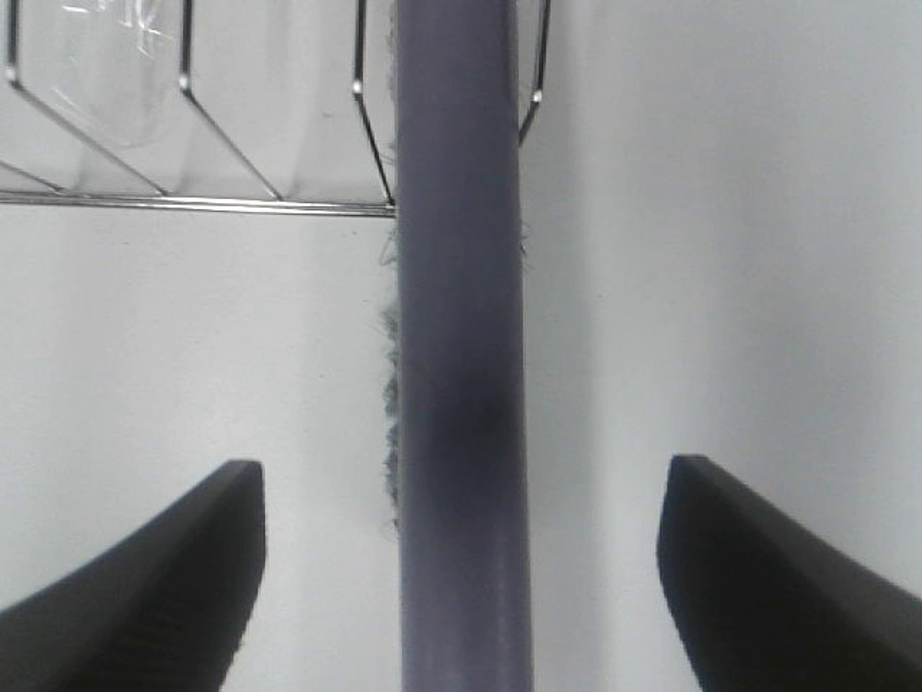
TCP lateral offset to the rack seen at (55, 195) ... 148 millimeters left
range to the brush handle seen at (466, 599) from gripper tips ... 51 millimeters
